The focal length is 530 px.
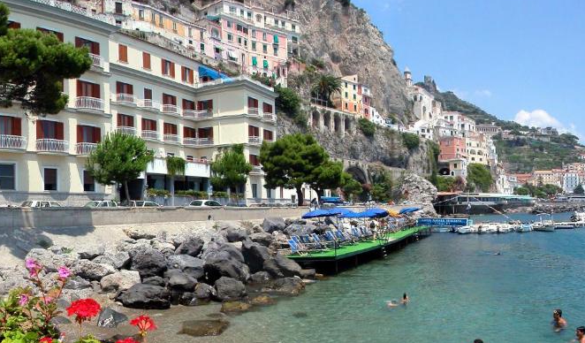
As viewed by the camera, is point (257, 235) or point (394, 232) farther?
point (394, 232)

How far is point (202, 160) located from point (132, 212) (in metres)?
20.9

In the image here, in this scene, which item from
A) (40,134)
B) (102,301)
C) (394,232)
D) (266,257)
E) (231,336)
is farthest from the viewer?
(394,232)

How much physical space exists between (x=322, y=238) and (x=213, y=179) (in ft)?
49.3

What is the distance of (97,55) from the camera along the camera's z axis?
37.1m

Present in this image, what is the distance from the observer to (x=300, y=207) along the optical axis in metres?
48.3

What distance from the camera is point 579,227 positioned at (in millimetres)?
74051

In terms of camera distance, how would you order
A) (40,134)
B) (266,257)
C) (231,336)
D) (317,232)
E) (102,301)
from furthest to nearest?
(317,232), (40,134), (266,257), (102,301), (231,336)

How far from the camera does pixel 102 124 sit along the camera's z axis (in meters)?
37.6

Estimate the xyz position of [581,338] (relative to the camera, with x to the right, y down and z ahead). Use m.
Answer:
(8.45, 4.88, 16.07)

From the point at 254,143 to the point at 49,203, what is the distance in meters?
23.5

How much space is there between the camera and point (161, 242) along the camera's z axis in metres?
28.3

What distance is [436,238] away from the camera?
5850 centimetres

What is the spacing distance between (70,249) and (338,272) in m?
14.5

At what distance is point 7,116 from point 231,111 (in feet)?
72.1

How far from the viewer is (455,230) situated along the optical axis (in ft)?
216

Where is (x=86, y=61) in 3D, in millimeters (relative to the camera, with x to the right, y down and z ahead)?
(-9174, -4888, 23235)

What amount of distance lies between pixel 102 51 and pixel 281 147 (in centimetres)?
1907

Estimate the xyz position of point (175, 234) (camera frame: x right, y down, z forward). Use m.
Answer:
(-6.82, 3.66, 30.91)

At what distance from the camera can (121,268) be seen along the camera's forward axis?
915 inches

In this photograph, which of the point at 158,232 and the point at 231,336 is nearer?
the point at 231,336

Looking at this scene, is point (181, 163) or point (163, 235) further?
point (181, 163)

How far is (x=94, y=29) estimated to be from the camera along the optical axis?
36.8 metres
